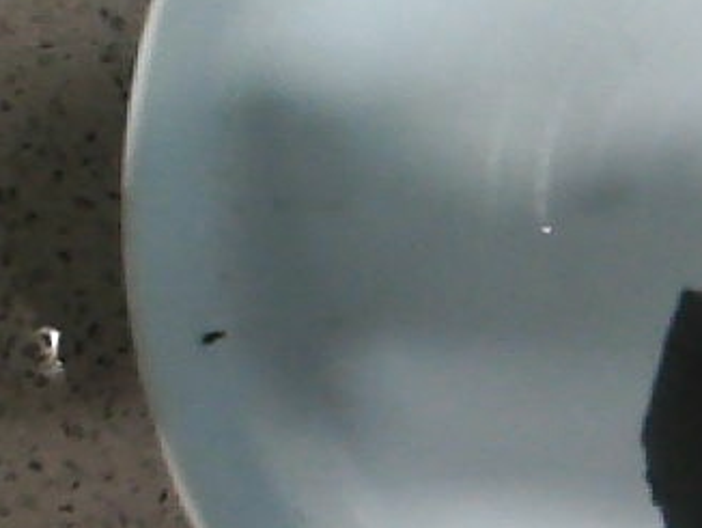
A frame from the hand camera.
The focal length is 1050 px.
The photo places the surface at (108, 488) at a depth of 158 millimetres.
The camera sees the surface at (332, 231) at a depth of 150 millimetres.
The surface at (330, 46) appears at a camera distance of 143 millimetres.
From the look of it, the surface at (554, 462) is 155 millimetres from the camera.
